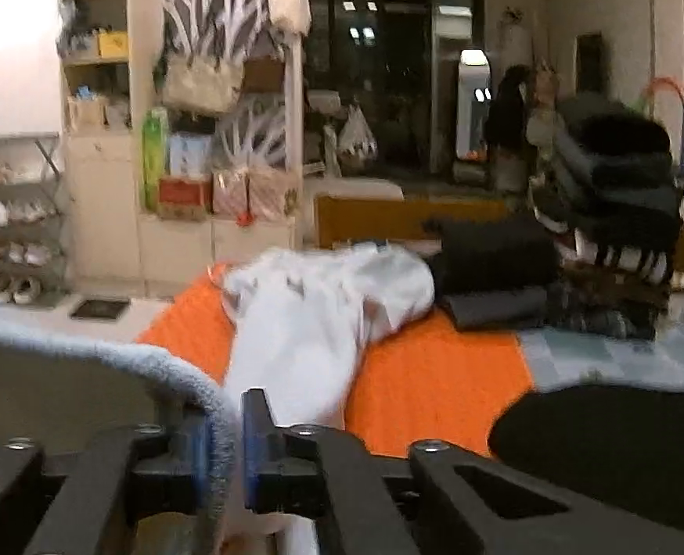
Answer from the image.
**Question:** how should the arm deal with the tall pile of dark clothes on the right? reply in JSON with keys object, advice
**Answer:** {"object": "pile of dark clothes", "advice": "take items from the top one at a time and move slowly so the pile doesn't topple"}

**Question:** Distance from the orange table cover seen at <437, 387> to the white garment seen at <320, 309>? In centimetres, please.
**Answer:** 18.2 centimeters

**Question:** what depth is point <387, 444> at
In centimetres, please.
**Answer:** 61.5 centimeters

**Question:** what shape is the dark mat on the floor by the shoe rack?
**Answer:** roughly rectangular

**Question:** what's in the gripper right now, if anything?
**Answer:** edge of a pale fabric

**Question:** How far apart are point <421, 162> and the black garment seen at <672, 442> in real space, point to point? In centimetres, please.
**Answer:** 568.4 centimeters

**Question:** For this photo, is the black garment seen at <672, 442> or the white garment seen at <320, 309> closer to the camera?
**Answer:** the black garment

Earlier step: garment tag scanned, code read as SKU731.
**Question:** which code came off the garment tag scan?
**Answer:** SKU731

